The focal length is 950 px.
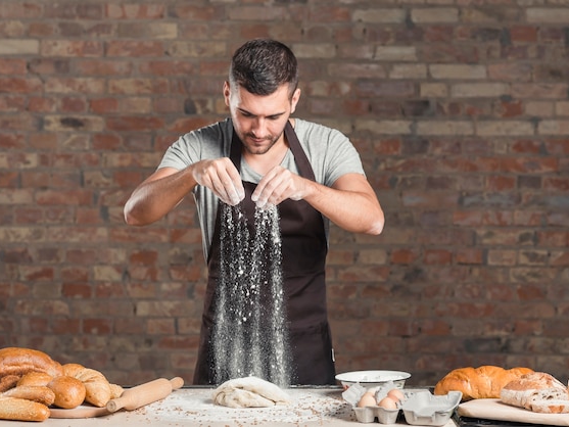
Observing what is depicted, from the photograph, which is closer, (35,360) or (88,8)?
(35,360)

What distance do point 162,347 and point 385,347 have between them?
1020 mm

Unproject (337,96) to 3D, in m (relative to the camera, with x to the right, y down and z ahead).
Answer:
(0.24, -0.53, 4.27)

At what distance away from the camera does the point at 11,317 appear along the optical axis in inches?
172

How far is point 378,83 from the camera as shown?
4267mm

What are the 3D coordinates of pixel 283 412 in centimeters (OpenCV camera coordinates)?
(0, 47, 224)

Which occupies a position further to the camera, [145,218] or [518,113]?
[518,113]

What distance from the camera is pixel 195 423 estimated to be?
2.14m

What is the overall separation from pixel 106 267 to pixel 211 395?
2030mm

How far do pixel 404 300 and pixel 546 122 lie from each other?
103 centimetres

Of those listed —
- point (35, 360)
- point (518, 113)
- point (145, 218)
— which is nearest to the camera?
point (35, 360)

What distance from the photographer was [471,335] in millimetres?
4311

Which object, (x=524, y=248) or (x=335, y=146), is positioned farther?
(x=524, y=248)

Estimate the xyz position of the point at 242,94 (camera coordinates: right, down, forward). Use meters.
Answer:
(-0.12, -0.35, 2.80)

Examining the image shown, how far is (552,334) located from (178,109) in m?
1.99

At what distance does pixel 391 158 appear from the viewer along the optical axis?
427 cm

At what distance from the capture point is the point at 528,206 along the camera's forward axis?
4278 millimetres

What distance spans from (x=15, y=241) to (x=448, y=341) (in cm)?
203

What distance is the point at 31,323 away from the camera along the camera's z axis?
436cm

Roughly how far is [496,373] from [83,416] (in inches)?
38.9

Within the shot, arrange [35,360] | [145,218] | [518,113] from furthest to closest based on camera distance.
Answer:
[518,113], [145,218], [35,360]

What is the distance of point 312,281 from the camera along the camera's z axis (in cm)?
310

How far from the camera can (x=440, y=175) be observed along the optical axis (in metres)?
4.27
